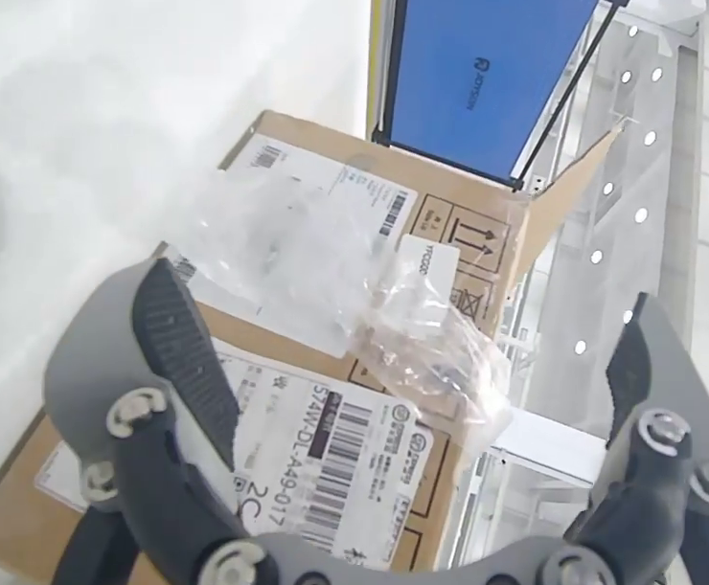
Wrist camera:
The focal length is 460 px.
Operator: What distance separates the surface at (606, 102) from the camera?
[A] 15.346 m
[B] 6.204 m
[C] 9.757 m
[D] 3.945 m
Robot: B
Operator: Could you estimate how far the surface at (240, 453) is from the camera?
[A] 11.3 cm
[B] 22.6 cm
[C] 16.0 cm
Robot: C
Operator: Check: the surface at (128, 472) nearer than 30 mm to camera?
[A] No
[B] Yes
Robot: A
